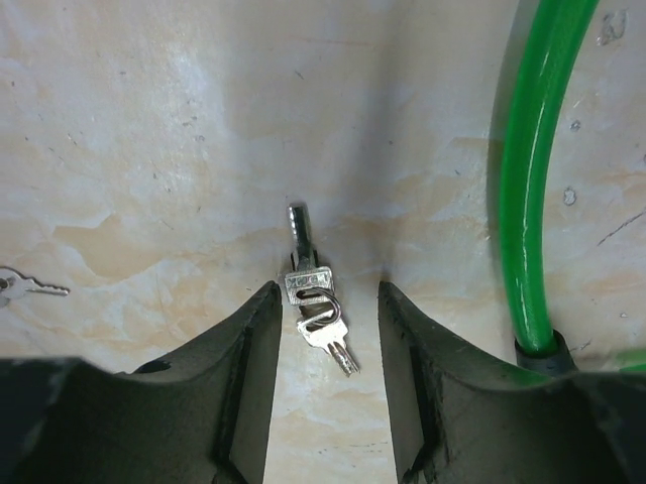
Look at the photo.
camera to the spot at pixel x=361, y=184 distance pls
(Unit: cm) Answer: 12.8 centimetres
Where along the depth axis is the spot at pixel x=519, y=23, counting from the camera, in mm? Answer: 100 millimetres
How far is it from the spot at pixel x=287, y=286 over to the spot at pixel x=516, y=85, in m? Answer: 0.101 metres
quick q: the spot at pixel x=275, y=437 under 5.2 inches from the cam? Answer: no
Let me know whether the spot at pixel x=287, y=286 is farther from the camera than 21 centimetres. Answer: no
